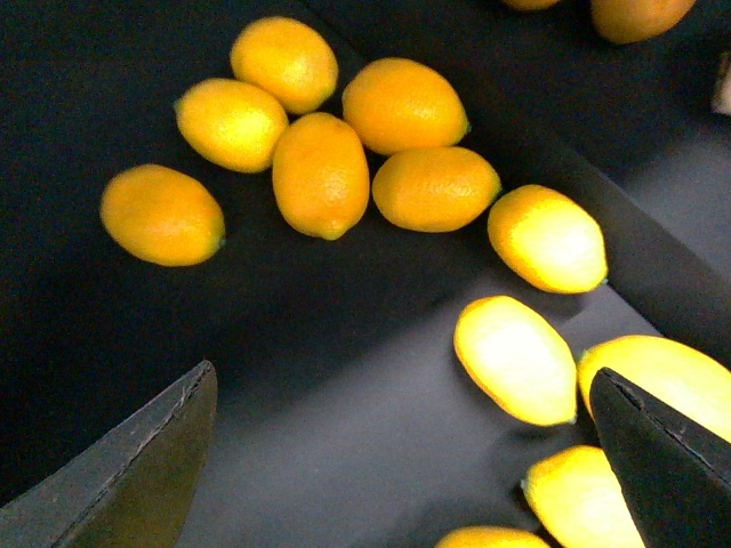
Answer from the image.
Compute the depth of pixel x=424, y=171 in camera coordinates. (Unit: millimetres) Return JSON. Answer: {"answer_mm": 290}
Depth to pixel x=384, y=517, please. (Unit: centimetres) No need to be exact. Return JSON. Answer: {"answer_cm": 26}
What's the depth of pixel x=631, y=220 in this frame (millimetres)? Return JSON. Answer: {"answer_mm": 266}
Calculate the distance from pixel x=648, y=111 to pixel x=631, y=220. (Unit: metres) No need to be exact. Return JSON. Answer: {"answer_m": 0.11}
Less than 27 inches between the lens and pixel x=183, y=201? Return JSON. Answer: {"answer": true}
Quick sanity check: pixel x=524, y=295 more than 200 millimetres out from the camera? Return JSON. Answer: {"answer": true}
